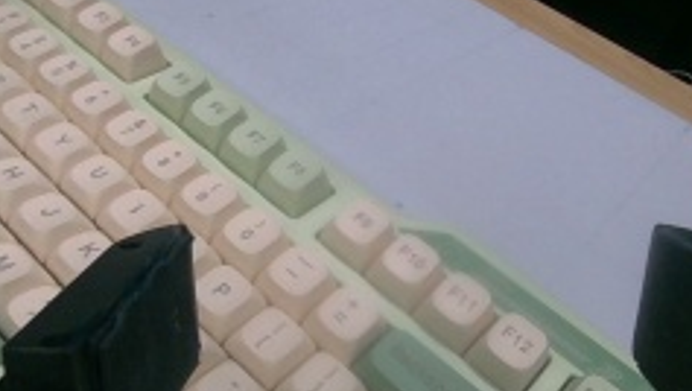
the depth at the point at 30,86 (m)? 0.219 m from the camera.
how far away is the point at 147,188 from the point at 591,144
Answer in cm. Best guess: 22.8 cm.
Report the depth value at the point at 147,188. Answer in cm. 19.8 cm, roughly.
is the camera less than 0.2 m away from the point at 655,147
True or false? False.
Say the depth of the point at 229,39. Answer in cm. The camera is 32.7 cm from the point at 229,39.
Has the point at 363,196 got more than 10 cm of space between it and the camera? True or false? True.
